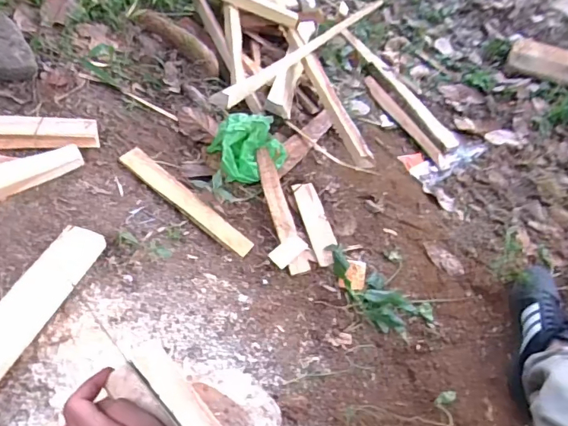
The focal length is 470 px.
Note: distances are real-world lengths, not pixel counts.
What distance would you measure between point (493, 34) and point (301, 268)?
55.27 inches

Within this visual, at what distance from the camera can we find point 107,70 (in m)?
0.980

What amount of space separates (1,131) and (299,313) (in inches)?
23.21

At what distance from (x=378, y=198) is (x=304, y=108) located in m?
0.321

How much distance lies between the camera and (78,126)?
0.829 metres

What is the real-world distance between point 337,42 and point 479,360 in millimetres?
1032

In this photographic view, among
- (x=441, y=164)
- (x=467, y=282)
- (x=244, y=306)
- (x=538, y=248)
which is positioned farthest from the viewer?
(x=441, y=164)

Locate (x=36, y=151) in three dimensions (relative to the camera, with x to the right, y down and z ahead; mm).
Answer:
(-424, -106, 807)

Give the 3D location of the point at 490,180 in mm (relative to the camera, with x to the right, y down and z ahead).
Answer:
(564, -88, 1293)

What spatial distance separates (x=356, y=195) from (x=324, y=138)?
212 mm

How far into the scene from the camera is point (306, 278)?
86.2 cm

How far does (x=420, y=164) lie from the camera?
123.8 centimetres

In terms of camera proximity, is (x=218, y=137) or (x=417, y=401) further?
(x=218, y=137)

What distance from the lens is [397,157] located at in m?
1.216

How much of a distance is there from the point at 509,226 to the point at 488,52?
86.0 cm

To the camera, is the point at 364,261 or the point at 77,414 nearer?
the point at 77,414

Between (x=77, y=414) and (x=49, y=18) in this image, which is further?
(x=49, y=18)

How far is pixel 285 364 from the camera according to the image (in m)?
0.708

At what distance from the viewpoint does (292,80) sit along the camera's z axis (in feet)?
3.901

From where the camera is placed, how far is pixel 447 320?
2.922 feet

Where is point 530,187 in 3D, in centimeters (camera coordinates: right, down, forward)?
(67.2, -7.0, 129.6)

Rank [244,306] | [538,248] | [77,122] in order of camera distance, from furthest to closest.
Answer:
[538,248] → [77,122] → [244,306]

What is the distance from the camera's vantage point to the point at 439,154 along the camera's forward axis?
1.295 meters
